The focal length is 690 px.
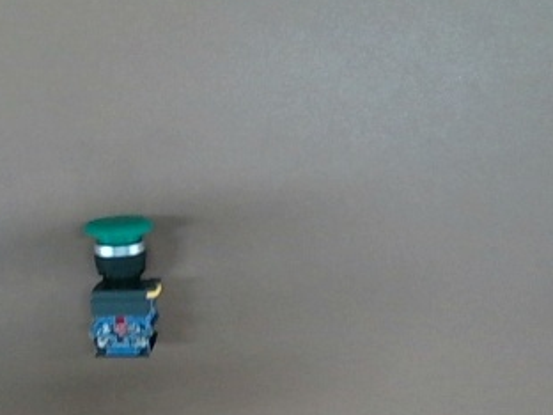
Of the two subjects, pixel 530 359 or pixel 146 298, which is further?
pixel 530 359

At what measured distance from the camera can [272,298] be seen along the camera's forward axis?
0.412 m

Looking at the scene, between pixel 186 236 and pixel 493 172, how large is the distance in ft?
0.596

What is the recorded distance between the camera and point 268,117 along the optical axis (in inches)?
15.79

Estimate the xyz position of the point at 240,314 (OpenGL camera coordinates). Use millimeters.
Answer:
(-22, -65, -412)

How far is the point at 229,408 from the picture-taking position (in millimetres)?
418

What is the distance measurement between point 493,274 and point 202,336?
178 millimetres

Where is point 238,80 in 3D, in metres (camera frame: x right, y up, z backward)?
(-0.022, 0.071, -0.399)

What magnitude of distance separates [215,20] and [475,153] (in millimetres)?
165

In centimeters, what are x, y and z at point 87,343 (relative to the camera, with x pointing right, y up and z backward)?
(-11.7, -8.4, -41.3)

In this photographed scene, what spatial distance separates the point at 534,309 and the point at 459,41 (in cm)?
16.2

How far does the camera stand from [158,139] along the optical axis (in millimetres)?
402

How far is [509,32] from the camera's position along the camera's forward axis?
0.398m

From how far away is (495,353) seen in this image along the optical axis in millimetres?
416

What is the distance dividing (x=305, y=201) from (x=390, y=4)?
0.117 m

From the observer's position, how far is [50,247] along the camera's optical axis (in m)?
0.408

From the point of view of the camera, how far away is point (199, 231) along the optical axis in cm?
40.7

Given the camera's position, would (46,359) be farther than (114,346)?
Yes

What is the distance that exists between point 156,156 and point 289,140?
0.254 feet

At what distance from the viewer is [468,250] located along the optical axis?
40.9 centimetres

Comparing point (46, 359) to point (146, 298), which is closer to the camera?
point (146, 298)
